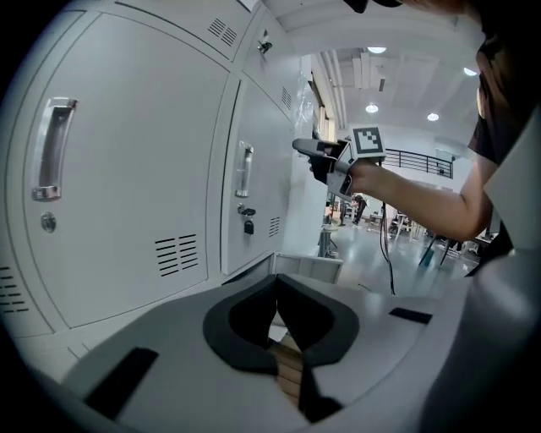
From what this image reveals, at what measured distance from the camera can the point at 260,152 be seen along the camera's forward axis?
0.283m

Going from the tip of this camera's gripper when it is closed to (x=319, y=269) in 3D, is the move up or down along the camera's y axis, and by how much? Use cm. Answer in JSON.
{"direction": "down", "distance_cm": 15.6}

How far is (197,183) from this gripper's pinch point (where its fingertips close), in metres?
0.179

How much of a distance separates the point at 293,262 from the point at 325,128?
18.066ft

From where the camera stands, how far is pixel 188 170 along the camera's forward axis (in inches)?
6.58

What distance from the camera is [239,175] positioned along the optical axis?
236 mm

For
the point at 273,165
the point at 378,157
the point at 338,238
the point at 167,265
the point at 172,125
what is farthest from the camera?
the point at 338,238

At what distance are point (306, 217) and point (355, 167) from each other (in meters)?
0.350

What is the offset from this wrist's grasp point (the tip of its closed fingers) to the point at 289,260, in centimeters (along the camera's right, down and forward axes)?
(5.7, 12.5, 35.7)

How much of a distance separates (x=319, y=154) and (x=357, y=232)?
12.875 ft

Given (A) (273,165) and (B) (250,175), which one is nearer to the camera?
(B) (250,175)

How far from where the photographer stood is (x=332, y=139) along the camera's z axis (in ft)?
14.499

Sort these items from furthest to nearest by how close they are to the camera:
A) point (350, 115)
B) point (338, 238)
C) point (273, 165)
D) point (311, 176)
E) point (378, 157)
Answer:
point (350, 115) → point (338, 238) → point (311, 176) → point (273, 165) → point (378, 157)

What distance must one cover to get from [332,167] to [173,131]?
0.290m

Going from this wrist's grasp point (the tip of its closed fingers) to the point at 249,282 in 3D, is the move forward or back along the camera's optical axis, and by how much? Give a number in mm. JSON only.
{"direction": "back", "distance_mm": 22}

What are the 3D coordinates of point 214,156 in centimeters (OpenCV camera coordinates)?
(-10.0, -9.9, 19.9)

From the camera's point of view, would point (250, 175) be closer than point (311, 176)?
Yes

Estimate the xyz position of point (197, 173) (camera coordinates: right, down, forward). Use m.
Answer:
(-0.118, -0.064, 0.180)

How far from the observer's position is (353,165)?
21.7 centimetres

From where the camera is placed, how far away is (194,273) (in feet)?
0.650

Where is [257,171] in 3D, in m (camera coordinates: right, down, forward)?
(-0.034, -0.099, 0.285)

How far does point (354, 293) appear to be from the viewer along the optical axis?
0.067 meters

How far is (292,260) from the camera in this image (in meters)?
0.465

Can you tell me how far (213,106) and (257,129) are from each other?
0.113 m

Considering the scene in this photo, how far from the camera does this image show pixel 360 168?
217 millimetres

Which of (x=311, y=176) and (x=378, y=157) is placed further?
(x=311, y=176)

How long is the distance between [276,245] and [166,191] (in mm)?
377
